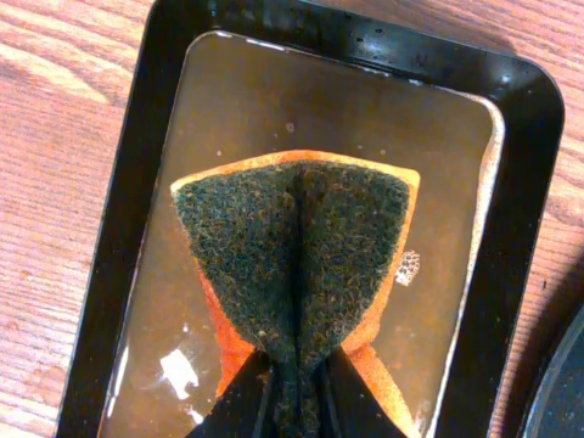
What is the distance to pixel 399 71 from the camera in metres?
0.20

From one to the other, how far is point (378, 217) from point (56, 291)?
18.5cm

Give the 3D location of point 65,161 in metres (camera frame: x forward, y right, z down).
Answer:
(0.203, -0.116, -0.030)

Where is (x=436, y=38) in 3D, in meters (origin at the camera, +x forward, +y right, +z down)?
(0.168, 0.062, -0.078)

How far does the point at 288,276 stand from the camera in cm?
8.8

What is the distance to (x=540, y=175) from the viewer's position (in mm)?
178

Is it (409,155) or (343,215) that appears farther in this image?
(409,155)

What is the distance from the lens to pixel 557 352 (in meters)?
0.20

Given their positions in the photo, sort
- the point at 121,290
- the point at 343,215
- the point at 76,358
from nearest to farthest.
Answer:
the point at 343,215 < the point at 76,358 < the point at 121,290

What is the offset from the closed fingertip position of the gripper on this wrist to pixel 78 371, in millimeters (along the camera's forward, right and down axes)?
(74, -92, 32)

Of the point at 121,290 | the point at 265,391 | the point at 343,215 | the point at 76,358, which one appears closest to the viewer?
the point at 265,391

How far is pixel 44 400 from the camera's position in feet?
0.67

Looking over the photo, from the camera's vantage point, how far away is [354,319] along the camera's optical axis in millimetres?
83

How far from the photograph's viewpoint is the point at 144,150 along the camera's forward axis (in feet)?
0.59

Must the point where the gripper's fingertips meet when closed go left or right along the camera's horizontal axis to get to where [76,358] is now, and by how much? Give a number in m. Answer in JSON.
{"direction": "left", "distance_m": 0.091}

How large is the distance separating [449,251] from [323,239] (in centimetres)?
14.3

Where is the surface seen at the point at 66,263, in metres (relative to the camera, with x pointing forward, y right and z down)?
(0.204, -0.116, 0.023)

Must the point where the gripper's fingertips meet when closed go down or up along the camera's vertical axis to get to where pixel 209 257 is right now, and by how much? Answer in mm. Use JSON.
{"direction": "up", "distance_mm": 26}

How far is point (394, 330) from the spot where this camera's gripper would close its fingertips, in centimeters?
12.9

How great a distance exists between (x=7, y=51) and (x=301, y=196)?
0.20 metres

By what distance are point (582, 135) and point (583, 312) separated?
9.6 centimetres

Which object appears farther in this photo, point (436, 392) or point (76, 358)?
point (436, 392)

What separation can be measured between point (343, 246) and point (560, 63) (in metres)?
0.21

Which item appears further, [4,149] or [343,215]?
[4,149]

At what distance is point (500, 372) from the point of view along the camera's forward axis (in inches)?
6.91

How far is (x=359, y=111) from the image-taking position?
0.20m

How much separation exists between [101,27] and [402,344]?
0.745ft
